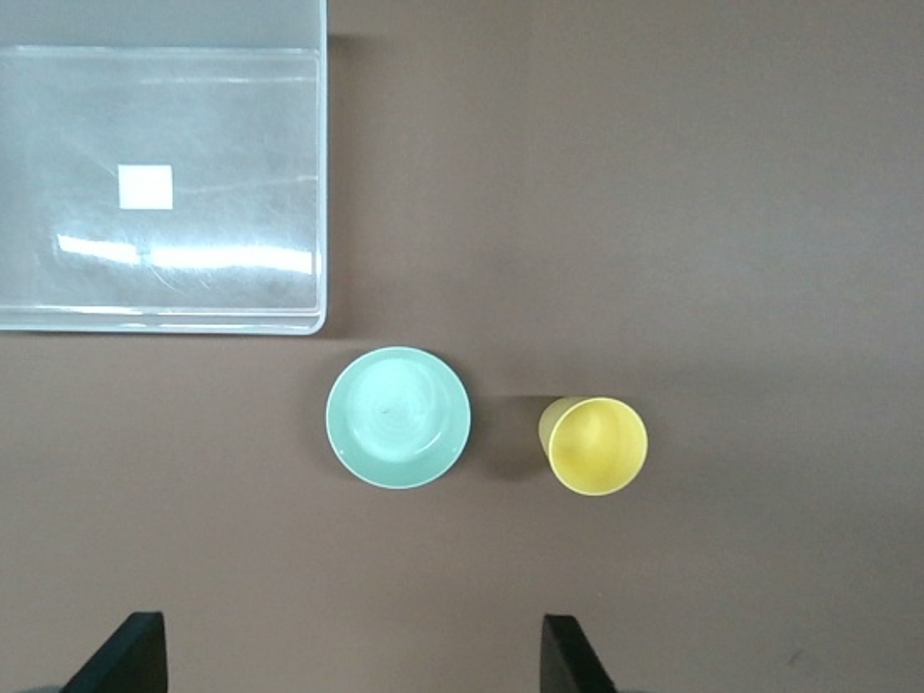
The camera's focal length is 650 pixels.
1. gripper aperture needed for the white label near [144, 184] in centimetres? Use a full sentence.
Width-wise, the white label near [144, 184] comes in at 4.4 cm.
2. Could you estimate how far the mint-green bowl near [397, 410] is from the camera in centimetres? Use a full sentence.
The mint-green bowl near [397, 410] has a depth from the camera of 57.9 cm.
